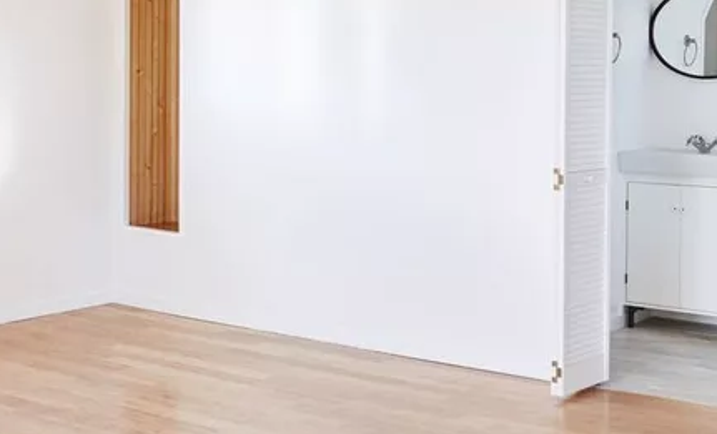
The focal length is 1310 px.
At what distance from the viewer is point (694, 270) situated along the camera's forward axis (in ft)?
23.1

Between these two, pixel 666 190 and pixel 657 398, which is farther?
pixel 666 190

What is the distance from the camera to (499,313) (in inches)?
243

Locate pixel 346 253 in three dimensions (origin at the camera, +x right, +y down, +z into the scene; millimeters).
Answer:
(-62, 184, 6714)

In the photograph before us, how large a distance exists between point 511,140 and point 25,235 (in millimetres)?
2837

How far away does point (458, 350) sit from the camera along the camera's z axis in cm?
633

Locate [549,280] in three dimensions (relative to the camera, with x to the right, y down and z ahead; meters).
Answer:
(0.86, 0.28, 5.98)

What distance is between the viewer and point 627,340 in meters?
6.98

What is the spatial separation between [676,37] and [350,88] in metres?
1.98

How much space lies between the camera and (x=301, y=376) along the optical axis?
19.8ft

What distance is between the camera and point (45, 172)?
23.9ft

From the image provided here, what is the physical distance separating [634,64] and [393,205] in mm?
1796

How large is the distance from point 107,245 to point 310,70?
5.95ft

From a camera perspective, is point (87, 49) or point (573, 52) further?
point (87, 49)

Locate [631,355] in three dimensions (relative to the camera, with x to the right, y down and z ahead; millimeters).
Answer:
(1345, 677, 6609)

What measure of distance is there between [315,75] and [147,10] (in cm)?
150

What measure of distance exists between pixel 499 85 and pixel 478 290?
3.18 ft

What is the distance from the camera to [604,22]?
19.0ft

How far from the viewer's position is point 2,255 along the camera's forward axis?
708 centimetres

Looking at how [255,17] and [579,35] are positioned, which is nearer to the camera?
[579,35]

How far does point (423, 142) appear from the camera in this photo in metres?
6.36
